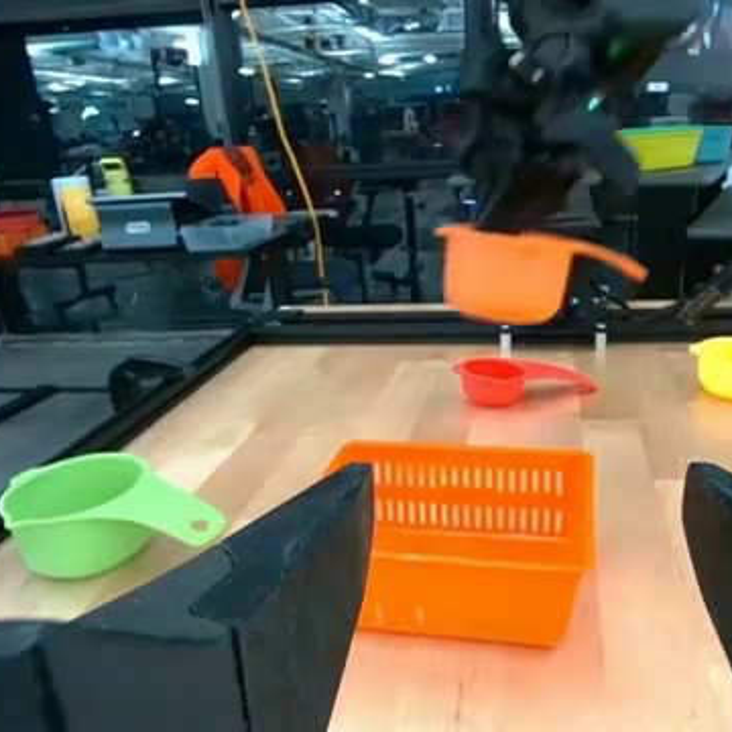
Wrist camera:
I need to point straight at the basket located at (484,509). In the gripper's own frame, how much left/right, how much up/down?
Right 0.1 centimeters; down 16.2 centimeters.
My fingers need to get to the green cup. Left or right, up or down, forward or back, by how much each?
Left 22.9 centimeters; down 15.9 centimeters; forward 22.4 centimeters.
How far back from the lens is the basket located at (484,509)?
About 40.5 centimeters.
